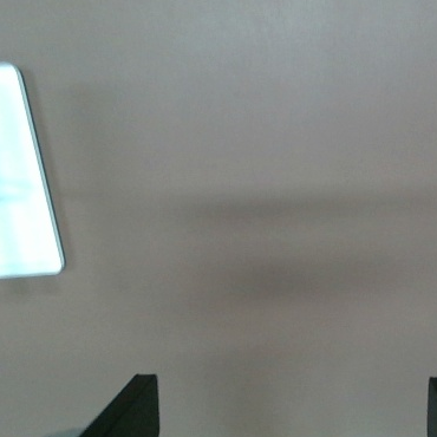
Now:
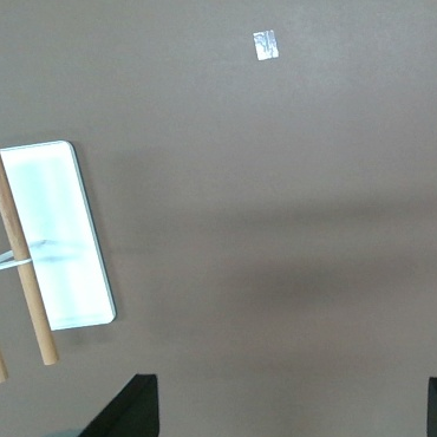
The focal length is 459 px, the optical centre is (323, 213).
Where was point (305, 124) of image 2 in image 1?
[282, 67]
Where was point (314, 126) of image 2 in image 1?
[292, 70]
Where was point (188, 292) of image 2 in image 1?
[145, 243]
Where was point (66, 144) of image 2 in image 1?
[13, 69]
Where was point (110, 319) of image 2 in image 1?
[58, 269]
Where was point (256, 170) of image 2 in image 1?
[226, 114]
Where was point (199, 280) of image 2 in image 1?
[157, 231]
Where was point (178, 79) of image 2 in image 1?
[144, 5]
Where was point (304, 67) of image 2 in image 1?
[284, 4]
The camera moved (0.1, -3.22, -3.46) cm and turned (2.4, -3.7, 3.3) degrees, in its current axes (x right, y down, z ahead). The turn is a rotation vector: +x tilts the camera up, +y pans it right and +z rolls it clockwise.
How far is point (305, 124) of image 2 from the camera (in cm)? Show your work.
Same point in image 1: (282, 67)
Lens distortion: small
Corrected for the turn = (282, 67) rotated by (-2.4, 3.7, -3.3) degrees = (304, 90)
Disparity in y = 90 − 124 = -34 px
Pixels from centre = 90 − 213 = -123 px
Depth = (focal length × move down − pixels from centre × move ahead) ÷ disparity = (459 × (-3.22) − (-123) × (-3.46)) ÷ (-34) = (-1477.98 − 425.58) ÷ (-34) = -1903.56 ÷ (-34) = 56.0 cm
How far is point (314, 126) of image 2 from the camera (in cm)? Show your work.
Same point in image 1: (292, 70)
Lens distortion: small
Corrected for the turn = (292, 70) rotated by (-2.4, 3.7, -3.3) degrees = (314, 92)
Disparity in y = 92 − 126 = -34 px
Pixels from centre = 92 − 213 = -121 px
Depth = (focal length × move down − pixels from centre × move ahead) ÷ disparity = (459 × (-3.22) − (-121) × (-3.46)) ÷ (-34) = (-1477.98 − 418.66) ÷ (-34) = -1896.64 ÷ (-34) = 55.8 cm
